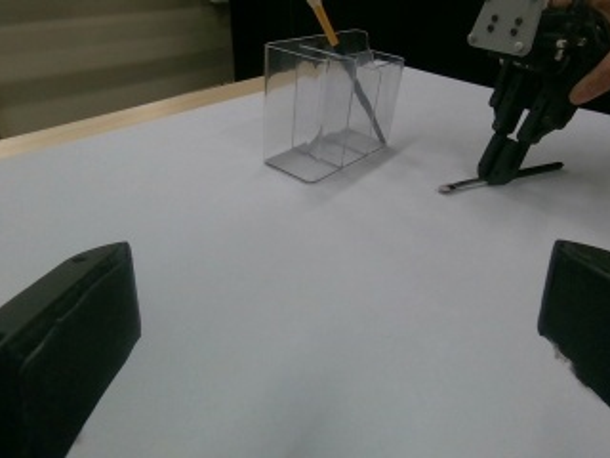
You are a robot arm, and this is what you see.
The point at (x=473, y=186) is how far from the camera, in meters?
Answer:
The point at (x=473, y=186) sits 0.366 meters from the camera.
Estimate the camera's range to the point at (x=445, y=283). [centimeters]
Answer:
The estimated depth of the point at (x=445, y=283) from the camera is 25.8 centimeters.
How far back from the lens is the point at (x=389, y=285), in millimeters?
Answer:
The depth of the point at (x=389, y=285) is 253 millimeters.
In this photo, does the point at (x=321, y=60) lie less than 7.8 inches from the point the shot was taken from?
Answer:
No
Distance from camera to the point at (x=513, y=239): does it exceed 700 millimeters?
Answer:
No
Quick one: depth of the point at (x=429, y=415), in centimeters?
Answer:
The depth of the point at (x=429, y=415) is 18.5 centimeters.
